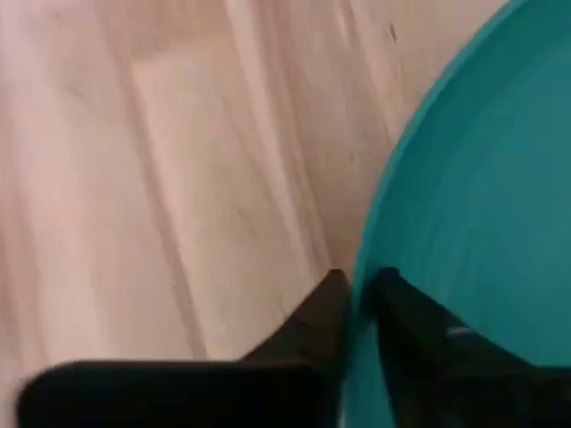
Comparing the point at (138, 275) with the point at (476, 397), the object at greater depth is the point at (138, 275).
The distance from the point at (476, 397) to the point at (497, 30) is 10.1 cm.
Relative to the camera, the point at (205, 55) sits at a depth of 14.4 cm.
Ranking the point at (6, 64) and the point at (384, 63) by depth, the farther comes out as the point at (6, 64).
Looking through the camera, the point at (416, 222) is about 10.9 cm away.
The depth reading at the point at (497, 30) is 10.2 cm.
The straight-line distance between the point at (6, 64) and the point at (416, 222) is 18.0 cm.
